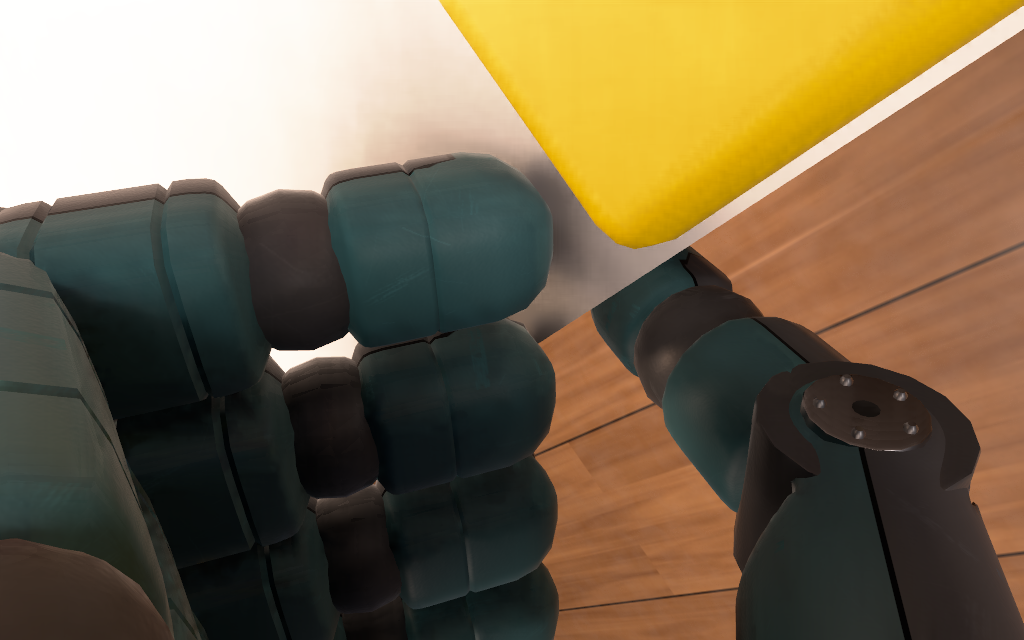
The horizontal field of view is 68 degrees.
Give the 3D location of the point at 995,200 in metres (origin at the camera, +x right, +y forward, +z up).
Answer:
(0.547, 0.855, 0.135)

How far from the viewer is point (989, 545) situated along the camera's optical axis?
0.100m

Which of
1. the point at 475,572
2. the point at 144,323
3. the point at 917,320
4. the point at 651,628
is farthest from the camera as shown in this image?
the point at 651,628

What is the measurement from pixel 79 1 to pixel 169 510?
0.521 ft

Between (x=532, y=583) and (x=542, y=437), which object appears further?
(x=532, y=583)

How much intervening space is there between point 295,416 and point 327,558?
3.0 cm

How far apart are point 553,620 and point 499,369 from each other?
66mm

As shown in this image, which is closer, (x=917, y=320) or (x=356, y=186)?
(x=356, y=186)

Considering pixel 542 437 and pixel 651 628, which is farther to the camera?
pixel 651 628

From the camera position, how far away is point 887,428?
0.361 feet

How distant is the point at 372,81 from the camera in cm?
13.5

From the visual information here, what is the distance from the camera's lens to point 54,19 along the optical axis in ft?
0.701

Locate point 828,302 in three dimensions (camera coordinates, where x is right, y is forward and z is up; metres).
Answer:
(0.438, 1.046, 0.024)

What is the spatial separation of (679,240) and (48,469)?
8.0 cm

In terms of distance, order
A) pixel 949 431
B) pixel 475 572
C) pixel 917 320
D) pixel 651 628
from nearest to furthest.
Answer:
pixel 949 431 < pixel 475 572 < pixel 917 320 < pixel 651 628

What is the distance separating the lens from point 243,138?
0.174 meters

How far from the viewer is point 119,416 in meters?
0.096

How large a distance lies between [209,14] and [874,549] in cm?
15.8

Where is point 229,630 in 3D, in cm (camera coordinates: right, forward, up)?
(-4.5, 12.0, -4.9)

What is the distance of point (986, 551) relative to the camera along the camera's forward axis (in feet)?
0.318

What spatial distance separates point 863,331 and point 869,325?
0.013 meters

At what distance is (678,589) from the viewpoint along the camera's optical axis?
5.082 feet

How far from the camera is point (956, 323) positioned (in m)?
0.944
